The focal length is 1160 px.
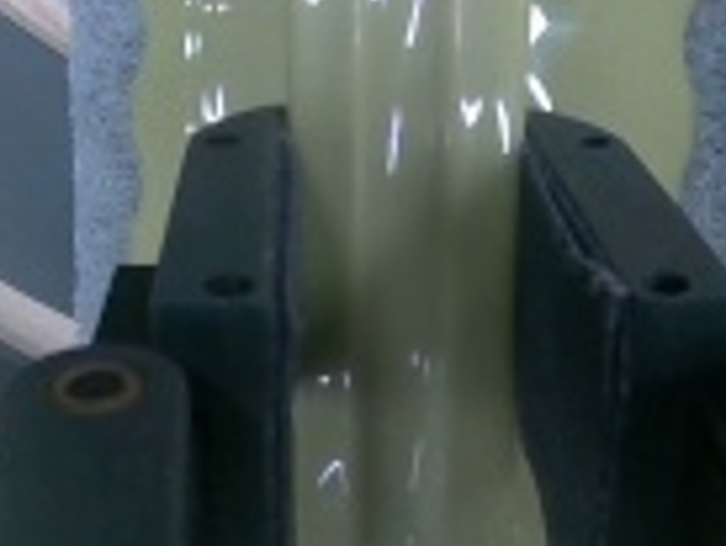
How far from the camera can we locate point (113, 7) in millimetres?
128

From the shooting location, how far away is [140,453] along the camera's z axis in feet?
0.218

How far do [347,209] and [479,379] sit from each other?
1.8cm

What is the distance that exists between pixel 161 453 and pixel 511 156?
0.043 meters

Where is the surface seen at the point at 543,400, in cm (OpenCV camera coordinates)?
(1.4, 1.0, 9.2)

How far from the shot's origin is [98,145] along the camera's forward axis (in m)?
0.136

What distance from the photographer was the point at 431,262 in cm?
9.6

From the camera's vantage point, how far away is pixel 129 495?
0.063 metres

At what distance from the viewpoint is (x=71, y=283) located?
0.165 m

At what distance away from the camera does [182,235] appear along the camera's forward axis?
8.2cm

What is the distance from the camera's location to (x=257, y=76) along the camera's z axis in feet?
0.369

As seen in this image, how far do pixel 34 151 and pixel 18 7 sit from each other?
2.1 centimetres

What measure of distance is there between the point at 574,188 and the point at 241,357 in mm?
30

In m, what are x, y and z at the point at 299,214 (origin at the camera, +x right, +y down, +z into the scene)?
(-0.005, -0.005, 0.095)

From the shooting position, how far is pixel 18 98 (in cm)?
16.0

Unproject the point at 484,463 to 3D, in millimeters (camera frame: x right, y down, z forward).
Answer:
(10, 16, 99)
